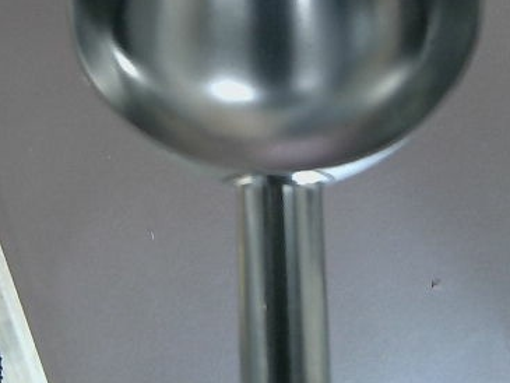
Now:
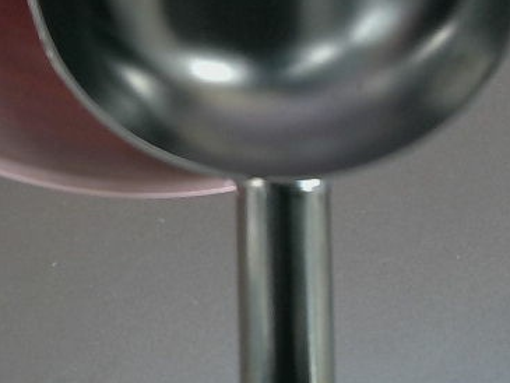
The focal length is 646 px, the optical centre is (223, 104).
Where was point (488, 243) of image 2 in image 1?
out of view
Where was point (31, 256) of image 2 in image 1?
out of view
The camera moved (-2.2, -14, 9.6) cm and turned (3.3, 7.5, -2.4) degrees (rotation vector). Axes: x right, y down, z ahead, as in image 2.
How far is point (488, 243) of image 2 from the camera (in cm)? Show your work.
Same point in image 1: out of view, so can't triangulate
Depth by eye ≈ 28.4 cm
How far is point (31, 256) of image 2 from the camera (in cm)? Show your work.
Same point in image 1: out of view, so can't triangulate
Depth by eye ≈ 24.2 cm
